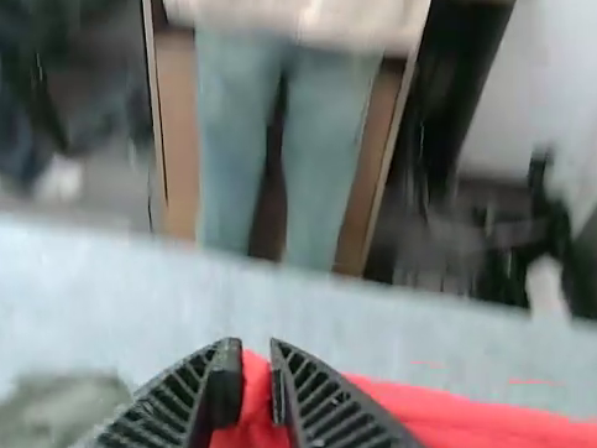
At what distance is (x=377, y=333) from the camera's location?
0.552m

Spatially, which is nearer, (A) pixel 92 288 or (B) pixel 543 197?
(A) pixel 92 288

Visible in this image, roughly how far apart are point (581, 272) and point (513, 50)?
0.664 metres

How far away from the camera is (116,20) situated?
2.070 meters

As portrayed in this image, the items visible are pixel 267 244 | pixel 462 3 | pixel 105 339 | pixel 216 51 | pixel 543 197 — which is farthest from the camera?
pixel 543 197

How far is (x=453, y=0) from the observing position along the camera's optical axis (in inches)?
61.82

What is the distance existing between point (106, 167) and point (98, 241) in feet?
4.356

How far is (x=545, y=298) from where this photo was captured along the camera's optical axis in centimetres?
160.3

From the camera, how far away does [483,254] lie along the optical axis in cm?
173.5

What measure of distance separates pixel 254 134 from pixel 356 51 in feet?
0.796

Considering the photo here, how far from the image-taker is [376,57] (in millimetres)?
1007

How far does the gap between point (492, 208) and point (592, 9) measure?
0.653 meters

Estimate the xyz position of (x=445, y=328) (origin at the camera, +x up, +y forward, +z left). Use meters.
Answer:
(-0.105, 0.566, -0.147)

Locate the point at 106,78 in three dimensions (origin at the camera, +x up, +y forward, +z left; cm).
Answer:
(57.2, 221.7, 75.5)

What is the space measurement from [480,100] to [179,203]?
96.8 centimetres

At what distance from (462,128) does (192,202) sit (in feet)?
3.035

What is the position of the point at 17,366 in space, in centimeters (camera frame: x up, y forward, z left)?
(-12.3, 47.6, 24.2)

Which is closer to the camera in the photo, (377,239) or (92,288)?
(92,288)

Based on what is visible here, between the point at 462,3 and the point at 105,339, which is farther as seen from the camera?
the point at 462,3

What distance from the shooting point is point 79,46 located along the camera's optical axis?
2051 mm

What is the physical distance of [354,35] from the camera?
928mm

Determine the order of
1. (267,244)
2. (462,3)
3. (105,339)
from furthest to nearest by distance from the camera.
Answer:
(462,3)
(267,244)
(105,339)

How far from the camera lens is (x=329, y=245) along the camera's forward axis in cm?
126.7
